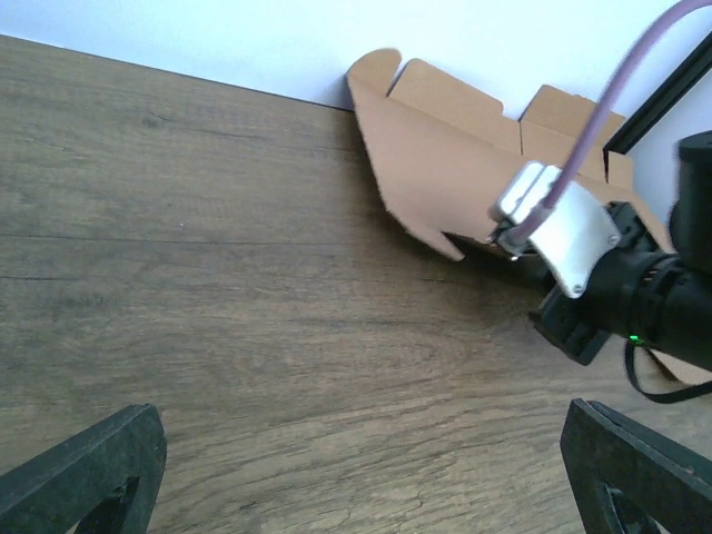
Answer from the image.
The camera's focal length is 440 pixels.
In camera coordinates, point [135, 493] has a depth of 8.4 centimetres.
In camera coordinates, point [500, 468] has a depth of 28.1 centimetres.
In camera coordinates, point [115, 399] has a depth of 21.6 centimetres.
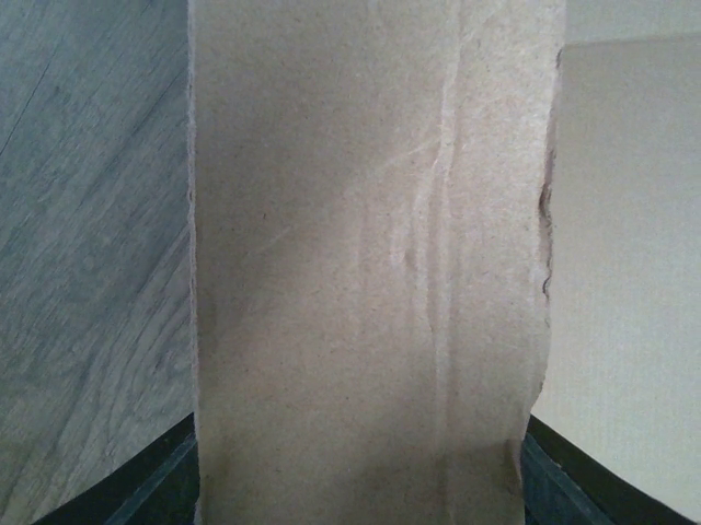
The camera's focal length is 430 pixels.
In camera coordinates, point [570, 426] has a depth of 23.1 centimetres.
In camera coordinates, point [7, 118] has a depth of 28.4 centimetres.
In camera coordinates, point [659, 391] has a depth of 22.3 centimetres.
